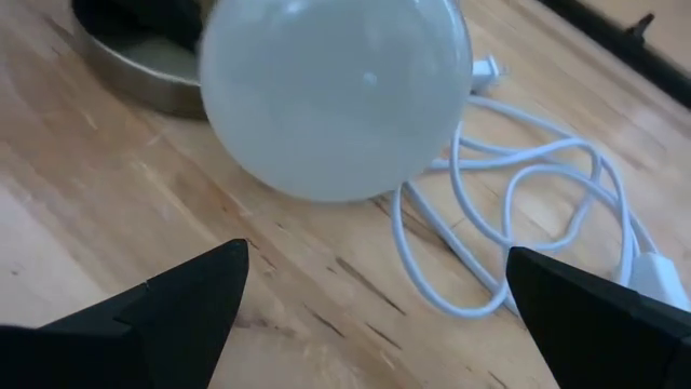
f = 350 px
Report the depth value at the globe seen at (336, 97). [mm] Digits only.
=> 114
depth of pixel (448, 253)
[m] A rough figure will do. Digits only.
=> 0.17
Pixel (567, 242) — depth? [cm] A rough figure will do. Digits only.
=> 20
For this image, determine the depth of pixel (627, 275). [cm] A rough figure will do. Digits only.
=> 20
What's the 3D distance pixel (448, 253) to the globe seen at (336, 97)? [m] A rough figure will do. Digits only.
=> 0.10
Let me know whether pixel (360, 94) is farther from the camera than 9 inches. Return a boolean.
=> False
